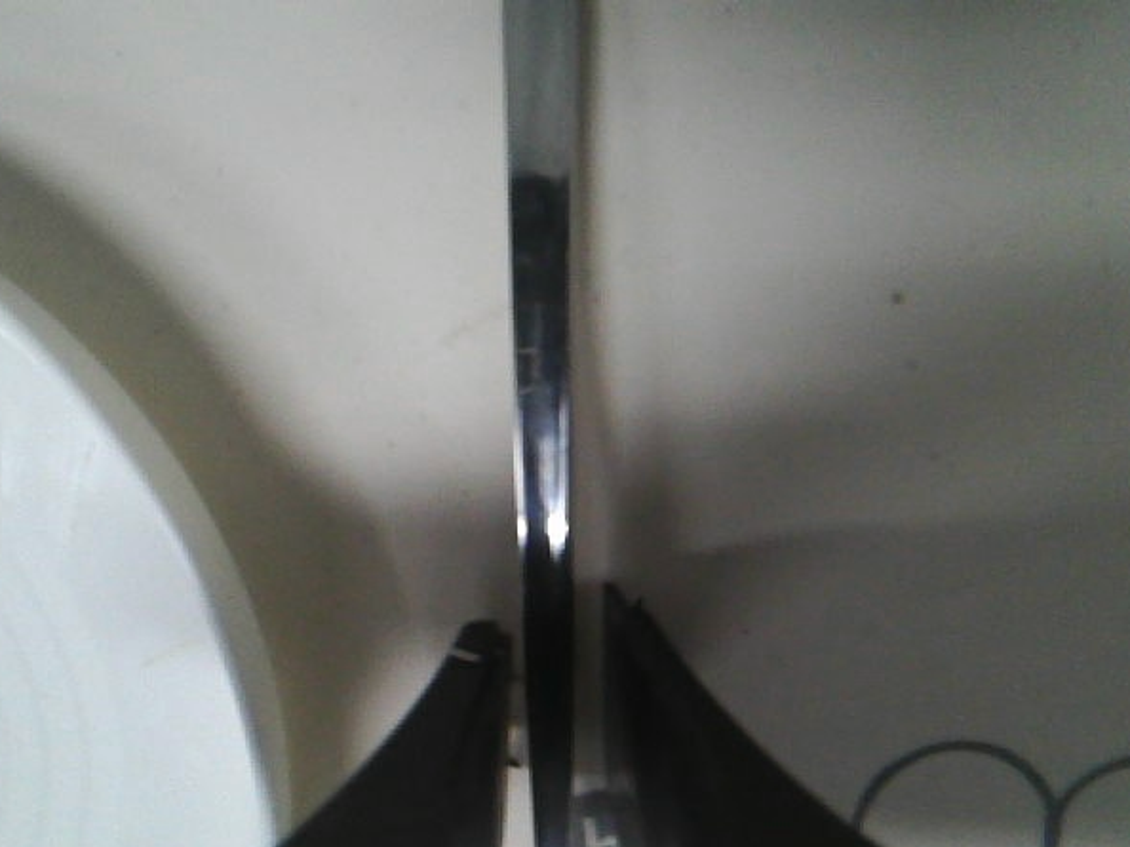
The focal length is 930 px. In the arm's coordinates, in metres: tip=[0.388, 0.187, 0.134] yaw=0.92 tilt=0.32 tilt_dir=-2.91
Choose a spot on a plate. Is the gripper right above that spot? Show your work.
Plate: at (113, 760)
Going straight down, the gripper lands at: (580, 668)
Gap right in the image ≈ -0.073 m
Gap up in the image ≈ -0.019 m
Image right, in the arm's axes = (cos(yaw), sin(yaw)) = (cos(0.92), sin(0.92)) = (0.606, 0.796)
Image up, in the arm's axes = (-sin(yaw), cos(yaw)) = (-0.796, 0.606)
Move = gap right * image right + gap up * image up = -0.073 * (0.606, 0.796) + (-0.019) * (-0.796, 0.606) = (-0.029, -0.070) m
Target = tip + move = (0.388, 0.187) + (-0.029, -0.070) = (0.359, 0.117) m
Length of the move = sqrt((-0.029)^2 + (-0.070)^2) = 0.076 m
Lined up (within 0.02 m)? 0.076 >= 0.02, so no
